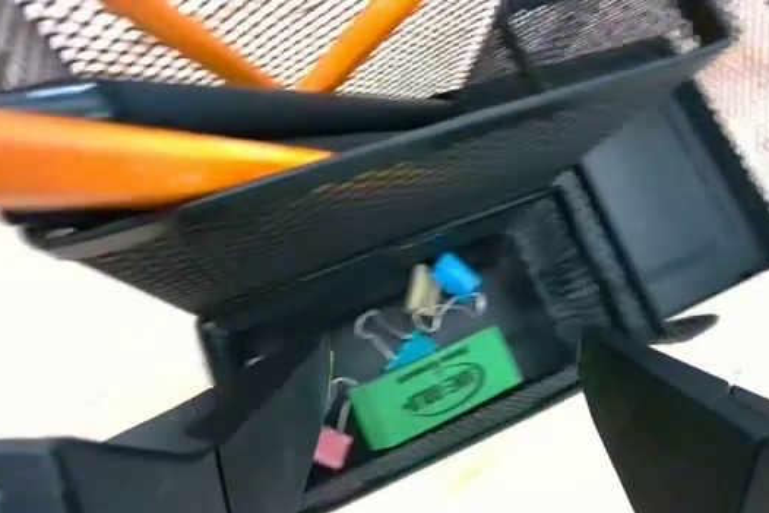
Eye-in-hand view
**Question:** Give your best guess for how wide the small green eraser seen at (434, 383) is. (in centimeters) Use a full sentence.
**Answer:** A gripper closing on the small green eraser seen at (434, 383) needs an opening of about 1.9 centimeters.

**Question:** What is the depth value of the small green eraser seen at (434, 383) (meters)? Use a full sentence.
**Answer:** From the viewpoint of this photo, the small green eraser seen at (434, 383) is 0.141 meters away.

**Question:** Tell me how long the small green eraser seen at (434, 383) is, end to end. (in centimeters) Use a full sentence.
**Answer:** The longest side of the small green eraser seen at (434, 383) is approximately 5.1 centimeters.

